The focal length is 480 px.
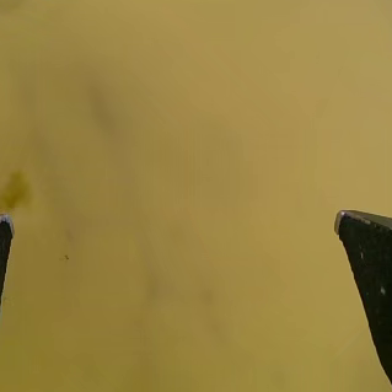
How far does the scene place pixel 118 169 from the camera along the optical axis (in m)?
0.203

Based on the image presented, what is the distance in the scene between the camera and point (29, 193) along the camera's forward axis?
0.599ft

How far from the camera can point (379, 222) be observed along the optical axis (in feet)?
0.315

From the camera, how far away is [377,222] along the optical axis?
9.6 centimetres

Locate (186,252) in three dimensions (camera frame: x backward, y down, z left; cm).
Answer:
(-19.4, 2.3, 0.4)

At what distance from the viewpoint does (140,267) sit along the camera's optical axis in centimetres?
18.5

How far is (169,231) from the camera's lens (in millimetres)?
197

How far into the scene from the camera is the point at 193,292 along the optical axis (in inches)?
7.35

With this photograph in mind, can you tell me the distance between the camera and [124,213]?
0.194 meters

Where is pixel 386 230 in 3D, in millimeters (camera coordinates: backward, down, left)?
(-90, 6, -33)

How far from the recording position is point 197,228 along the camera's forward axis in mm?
201
